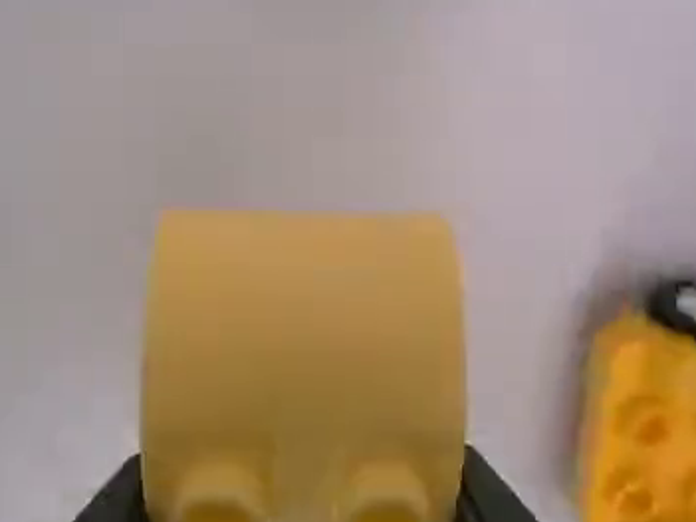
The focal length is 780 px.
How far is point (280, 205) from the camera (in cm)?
15.8
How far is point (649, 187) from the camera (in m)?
0.159
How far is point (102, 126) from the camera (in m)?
0.152
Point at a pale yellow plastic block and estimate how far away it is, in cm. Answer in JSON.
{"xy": [306, 386], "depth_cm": 7.3}
